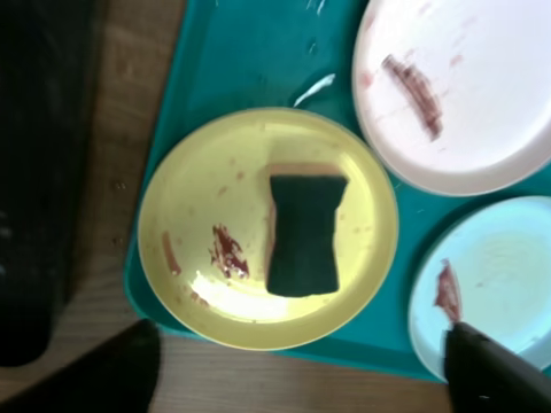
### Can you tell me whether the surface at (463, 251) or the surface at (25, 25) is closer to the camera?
The surface at (25, 25)

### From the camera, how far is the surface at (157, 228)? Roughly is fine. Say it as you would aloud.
Twenty-eight centimetres

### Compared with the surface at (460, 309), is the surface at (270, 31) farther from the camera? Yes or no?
No

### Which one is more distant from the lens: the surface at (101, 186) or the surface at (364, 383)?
The surface at (364, 383)

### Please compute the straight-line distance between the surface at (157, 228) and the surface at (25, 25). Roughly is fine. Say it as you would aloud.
Fifteen centimetres

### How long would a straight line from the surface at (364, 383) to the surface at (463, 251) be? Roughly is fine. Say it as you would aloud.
Sixteen centimetres

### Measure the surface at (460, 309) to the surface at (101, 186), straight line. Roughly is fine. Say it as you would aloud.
Thirty-two centimetres

